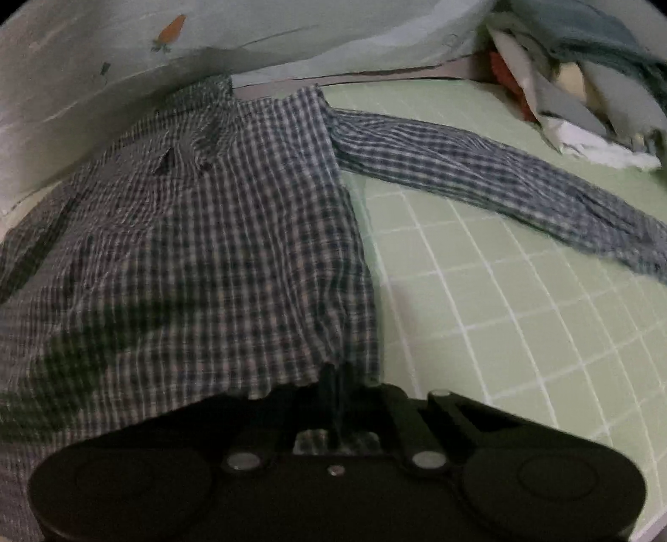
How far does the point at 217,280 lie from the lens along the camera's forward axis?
208 millimetres

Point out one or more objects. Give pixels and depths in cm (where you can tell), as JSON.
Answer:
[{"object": "mat", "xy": [524, 337], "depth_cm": 16.6}, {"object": "shirt", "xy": [205, 231]}]

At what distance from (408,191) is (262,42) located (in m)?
0.345

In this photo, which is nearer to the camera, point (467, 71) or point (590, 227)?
point (590, 227)

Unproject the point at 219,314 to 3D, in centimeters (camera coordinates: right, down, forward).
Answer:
(-7.3, 2.7, 19.4)

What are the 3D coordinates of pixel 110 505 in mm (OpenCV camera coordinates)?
(-38, 38, 32)

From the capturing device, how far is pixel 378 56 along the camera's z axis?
0.430 m

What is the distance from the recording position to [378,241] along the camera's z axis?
225 mm

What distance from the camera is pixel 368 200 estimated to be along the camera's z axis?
25.7 cm

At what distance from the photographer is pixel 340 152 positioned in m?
0.287

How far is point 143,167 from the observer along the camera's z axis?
0.347 meters

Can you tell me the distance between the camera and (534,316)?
0.570ft

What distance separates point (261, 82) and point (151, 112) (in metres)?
0.200

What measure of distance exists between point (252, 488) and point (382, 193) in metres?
0.247

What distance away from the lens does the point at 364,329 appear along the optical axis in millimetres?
169

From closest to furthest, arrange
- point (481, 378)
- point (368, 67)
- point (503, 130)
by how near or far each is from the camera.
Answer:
point (481, 378), point (503, 130), point (368, 67)

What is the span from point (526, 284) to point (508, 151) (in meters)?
0.173

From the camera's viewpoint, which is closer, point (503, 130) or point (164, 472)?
point (164, 472)
